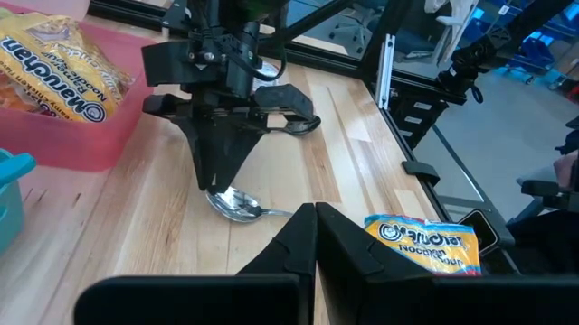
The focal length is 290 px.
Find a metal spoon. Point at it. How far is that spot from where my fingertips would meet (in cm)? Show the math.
Where the fingertips would meet: at (318, 216), depth ≈ 11.0 cm
Metal spoon: at (232, 202), depth ≈ 29.5 cm
Forward = object depth - fingertip depth = 29.5 - 11.0 = 18.5 cm
Right of the fingertips ≈ -7.0 cm
Down from the fingertips ≈ 1.8 cm
Total distance = sqrt(forward^2 + right^2 + down^2) = sqrt(18.5^2 + (-7.0)^2 + 1.8^2) = 19.9 cm
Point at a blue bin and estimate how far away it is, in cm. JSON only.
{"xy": [16, 165], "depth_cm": 19.1}
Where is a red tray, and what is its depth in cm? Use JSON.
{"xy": [79, 145], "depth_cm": 25.6}
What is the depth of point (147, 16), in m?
0.532
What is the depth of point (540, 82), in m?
4.749
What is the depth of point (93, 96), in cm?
29.1
